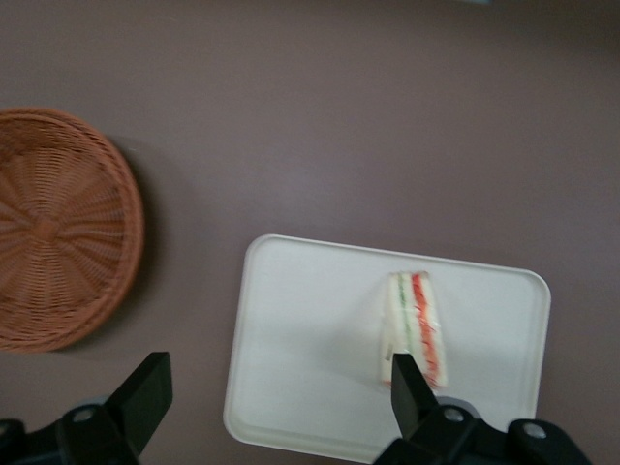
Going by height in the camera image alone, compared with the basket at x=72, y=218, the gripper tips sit lower.
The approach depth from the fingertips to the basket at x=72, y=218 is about 327mm.
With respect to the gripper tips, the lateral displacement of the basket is 295mm left.
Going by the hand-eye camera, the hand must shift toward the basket up.
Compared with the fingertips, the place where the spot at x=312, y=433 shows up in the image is lower.
